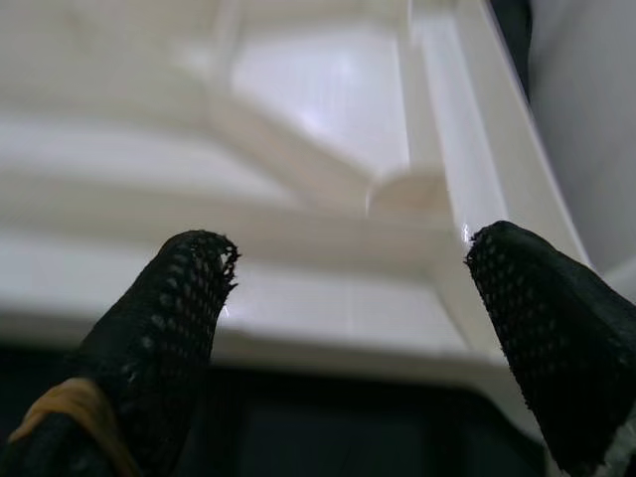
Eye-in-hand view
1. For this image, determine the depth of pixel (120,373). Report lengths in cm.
About 5.5 centimeters.
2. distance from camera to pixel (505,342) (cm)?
I'd say 8.2 centimeters.
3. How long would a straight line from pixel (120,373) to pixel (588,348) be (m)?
approx 0.069 meters
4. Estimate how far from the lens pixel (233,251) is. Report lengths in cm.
That's 9.8 centimeters.
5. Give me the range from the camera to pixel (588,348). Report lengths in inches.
2.4 inches or so.
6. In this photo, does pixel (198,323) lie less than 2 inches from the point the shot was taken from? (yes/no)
no
